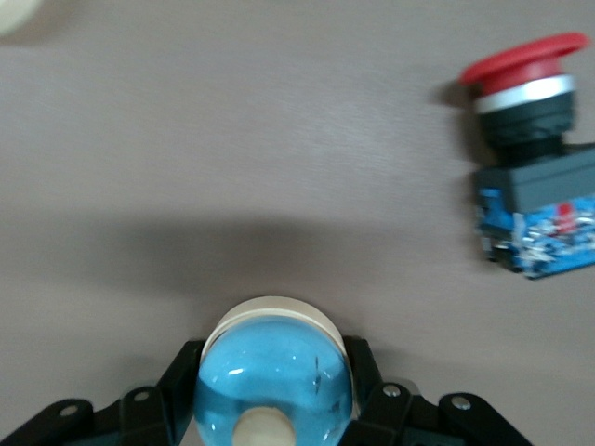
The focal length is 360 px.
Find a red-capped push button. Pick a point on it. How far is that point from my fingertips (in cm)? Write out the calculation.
Where the fingertips would meet: at (275, 355), depth ~ 16.4 cm
Red-capped push button: at (534, 60), depth ~ 11.3 cm
Forward = object depth - fingertip depth = 11.3 - 16.4 = -5.1 cm
Right of the fingertips ~ 8.5 cm
Down from the fingertips ~ -11.2 cm
Distance = sqrt(forward**2 + right**2 + down**2) = sqrt((-5.1)**2 + 8.5**2 + (-11.2)**2) = 15.0 cm
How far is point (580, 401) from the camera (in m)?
0.157
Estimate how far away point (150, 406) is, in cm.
10.6
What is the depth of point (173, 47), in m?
0.144
